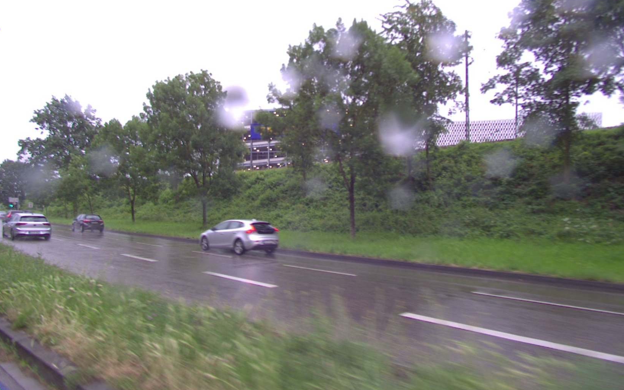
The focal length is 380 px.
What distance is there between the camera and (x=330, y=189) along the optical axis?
31693mm

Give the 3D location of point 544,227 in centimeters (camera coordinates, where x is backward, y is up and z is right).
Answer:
(-1617, -132, 971)

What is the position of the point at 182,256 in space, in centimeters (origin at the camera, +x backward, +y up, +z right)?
(-1511, -241, -521)

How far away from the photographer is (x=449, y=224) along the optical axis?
61.8 ft

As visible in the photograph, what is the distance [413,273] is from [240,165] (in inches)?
1331

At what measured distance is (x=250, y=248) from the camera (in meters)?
14.5

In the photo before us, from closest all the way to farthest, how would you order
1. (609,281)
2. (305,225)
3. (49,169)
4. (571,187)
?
1. (609,281)
2. (571,187)
3. (305,225)
4. (49,169)

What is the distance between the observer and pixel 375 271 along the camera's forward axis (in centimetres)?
1370

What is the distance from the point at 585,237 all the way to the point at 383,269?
8103 mm

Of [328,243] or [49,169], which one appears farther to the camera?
[49,169]

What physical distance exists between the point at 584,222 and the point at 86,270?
16959mm

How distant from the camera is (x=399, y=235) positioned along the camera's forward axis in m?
20.2

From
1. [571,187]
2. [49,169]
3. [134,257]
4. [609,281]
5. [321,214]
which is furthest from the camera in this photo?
[49,169]

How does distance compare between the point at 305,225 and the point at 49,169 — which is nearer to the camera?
the point at 305,225

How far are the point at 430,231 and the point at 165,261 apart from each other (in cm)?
1260

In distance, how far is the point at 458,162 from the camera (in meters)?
26.4

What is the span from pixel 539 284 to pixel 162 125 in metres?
24.2

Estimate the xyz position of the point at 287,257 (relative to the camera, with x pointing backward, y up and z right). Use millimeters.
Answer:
(-15439, -2479, -981)

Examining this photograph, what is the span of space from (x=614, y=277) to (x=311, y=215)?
1951 cm

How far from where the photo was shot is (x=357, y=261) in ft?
45.6

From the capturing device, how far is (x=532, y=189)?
20.0 meters

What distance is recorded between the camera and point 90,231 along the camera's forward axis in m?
29.8
